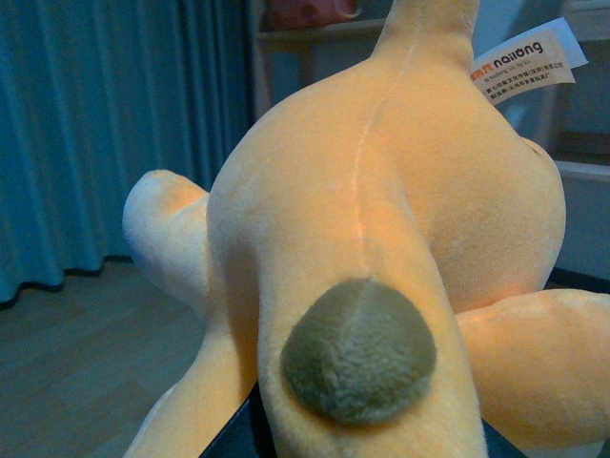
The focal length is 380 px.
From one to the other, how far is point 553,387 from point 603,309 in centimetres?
2.5

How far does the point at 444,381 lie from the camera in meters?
0.06

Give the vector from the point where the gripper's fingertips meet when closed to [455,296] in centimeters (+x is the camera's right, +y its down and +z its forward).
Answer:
(3.4, -0.5, 0.5)

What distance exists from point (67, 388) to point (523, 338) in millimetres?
1064

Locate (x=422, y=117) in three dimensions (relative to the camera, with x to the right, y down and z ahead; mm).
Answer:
(34, -34, 110)

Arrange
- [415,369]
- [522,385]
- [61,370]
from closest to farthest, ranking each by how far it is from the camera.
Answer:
1. [415,369]
2. [522,385]
3. [61,370]

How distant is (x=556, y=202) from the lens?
4.71 inches

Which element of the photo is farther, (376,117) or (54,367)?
(54,367)

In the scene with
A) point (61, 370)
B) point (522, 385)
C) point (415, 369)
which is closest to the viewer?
point (415, 369)

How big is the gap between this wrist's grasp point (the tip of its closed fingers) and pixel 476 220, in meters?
0.05

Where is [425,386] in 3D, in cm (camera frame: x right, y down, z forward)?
(1.9, 2.5, 6.0)

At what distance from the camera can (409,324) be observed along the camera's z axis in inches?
2.51

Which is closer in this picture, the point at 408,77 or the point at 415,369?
the point at 415,369

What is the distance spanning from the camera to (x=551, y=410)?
9.1 cm

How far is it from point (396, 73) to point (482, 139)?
0.04 metres

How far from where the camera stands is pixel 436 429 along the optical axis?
0.06 m

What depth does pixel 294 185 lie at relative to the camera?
0.280 feet

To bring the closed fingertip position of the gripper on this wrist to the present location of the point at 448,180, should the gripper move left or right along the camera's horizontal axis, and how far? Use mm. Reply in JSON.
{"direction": "right", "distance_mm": 32}

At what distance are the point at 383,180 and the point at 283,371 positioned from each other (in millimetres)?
47

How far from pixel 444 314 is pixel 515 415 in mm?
48

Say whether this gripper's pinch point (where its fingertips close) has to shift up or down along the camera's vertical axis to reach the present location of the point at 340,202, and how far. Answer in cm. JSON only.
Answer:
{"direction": "up", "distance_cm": 2.9}

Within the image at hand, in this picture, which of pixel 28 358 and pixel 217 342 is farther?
pixel 28 358

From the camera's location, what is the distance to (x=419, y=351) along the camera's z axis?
0.06m

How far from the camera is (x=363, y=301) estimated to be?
0.06 m

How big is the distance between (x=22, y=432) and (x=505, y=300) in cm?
103.6

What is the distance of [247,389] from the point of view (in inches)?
3.84

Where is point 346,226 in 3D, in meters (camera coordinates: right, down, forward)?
(0.008, -0.001, 0.072)
